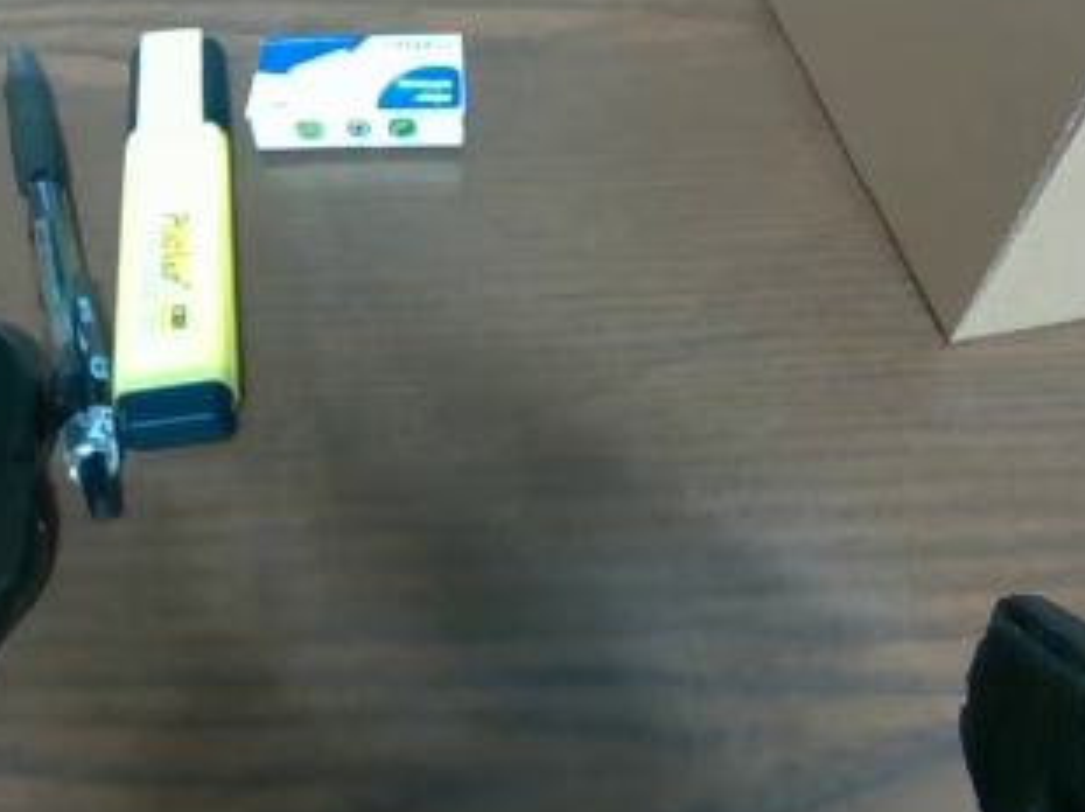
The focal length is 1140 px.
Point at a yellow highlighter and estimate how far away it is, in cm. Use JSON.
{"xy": [173, 253], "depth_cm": 24.9}
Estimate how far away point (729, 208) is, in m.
0.273
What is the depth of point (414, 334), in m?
0.253
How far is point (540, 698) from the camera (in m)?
0.204
